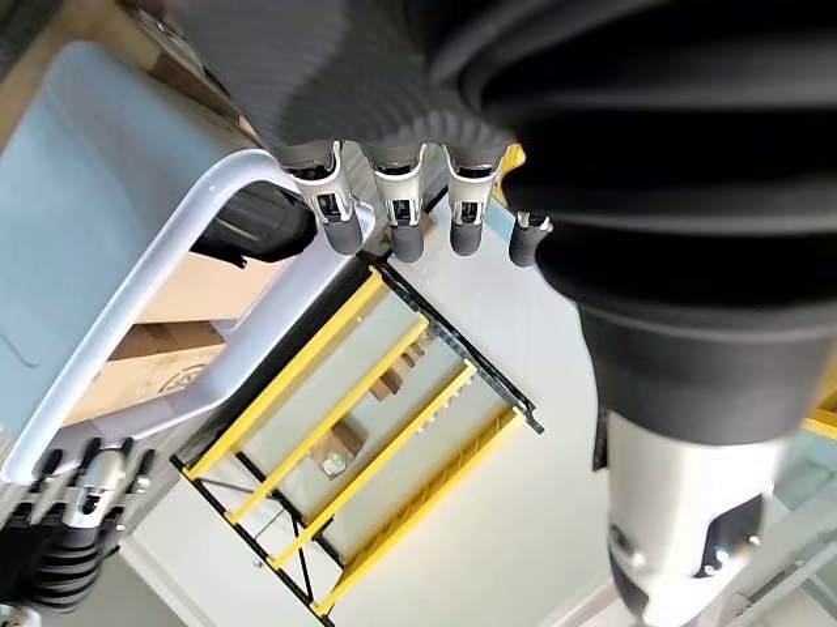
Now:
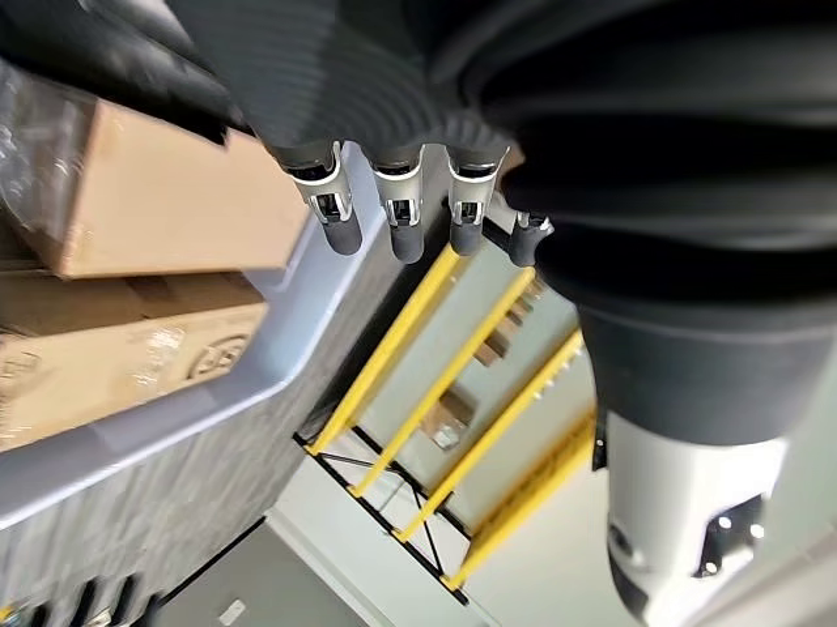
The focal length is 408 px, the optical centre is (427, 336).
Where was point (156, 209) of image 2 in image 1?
[192, 276]
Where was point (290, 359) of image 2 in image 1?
[233, 384]
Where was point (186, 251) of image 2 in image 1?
[196, 301]
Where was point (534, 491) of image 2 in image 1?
[408, 517]
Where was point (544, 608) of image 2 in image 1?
out of view
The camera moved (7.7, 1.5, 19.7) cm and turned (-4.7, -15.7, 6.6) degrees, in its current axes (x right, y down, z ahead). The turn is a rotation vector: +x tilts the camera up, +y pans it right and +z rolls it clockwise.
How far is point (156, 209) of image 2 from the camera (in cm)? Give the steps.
Same point in image 1: (192, 276)
Lens distortion: small
With the camera's turn undone = (192, 276) rotated by (4.7, 15.7, -6.6) degrees = (315, 269)
Parallax in x = 315 - 156 = 159 px
Pixels from centre = 315 - 427 = -112 px
Depth = (focal length * move right - pixels from centre * move ahead) / parallax = (408 * 7.7 - (-112) * 19.7) / 159 = (3141.6 - (-2206.4)) / 159 = 5348 / 159 = 33.6 cm
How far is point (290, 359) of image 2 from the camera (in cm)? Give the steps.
Same point in image 1: (233, 384)
Lens distortion: small
With the camera's turn undone = (233, 384) rotated by (4.7, 15.7, -6.6) degrees = (362, 362)
Parallax in x = 362 - 290 = 72 px
Pixels from centre = 362 - 427 = -65 px
Depth = (focal length * move right - pixels from centre * move ahead) / parallax = (408 * 7.7 - (-65) * 19.7) / 72 = (3141.6 - (-1280.5)) / 72 = 4422.1 / 72 = 61.4 cm
